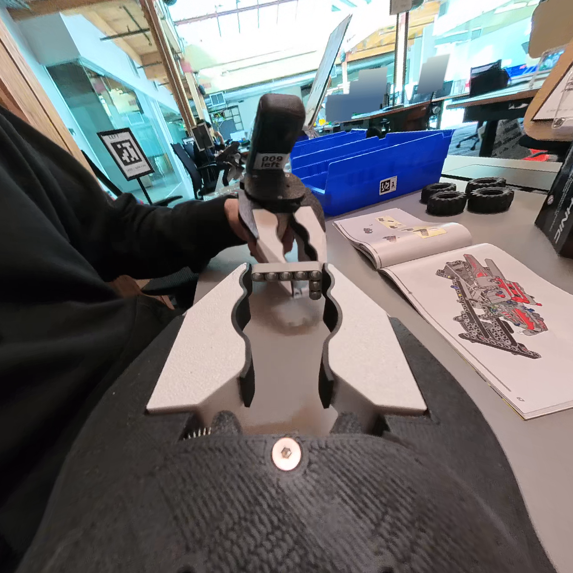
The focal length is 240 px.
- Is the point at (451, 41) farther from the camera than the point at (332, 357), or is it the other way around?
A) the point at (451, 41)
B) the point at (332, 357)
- A
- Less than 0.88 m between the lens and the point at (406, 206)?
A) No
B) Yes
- B
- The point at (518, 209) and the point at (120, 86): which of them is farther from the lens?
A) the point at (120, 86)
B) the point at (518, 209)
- A
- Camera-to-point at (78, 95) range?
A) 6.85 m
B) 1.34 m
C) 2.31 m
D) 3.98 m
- D
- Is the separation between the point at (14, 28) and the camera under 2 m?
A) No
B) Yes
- A
